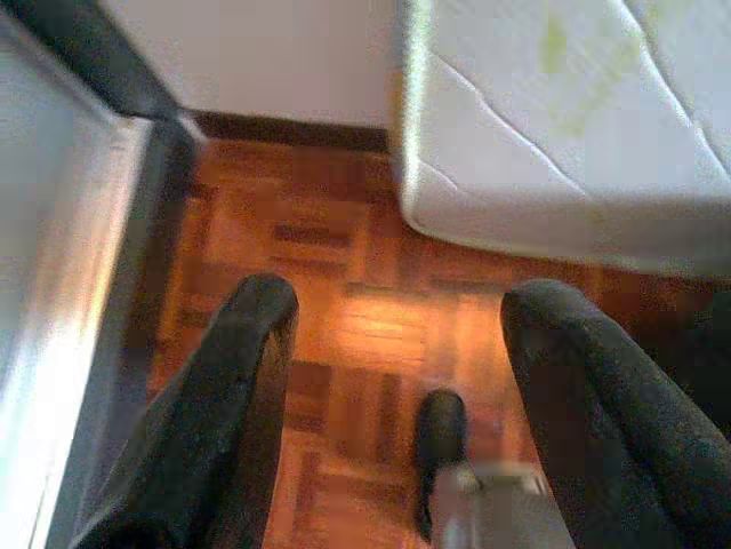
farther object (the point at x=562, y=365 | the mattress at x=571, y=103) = The mattress at x=571, y=103.
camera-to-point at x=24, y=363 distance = 20.7 inches.
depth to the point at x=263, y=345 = 2.8 inches.
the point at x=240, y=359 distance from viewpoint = 2.6 inches.
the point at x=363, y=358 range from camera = 26.2 inches.
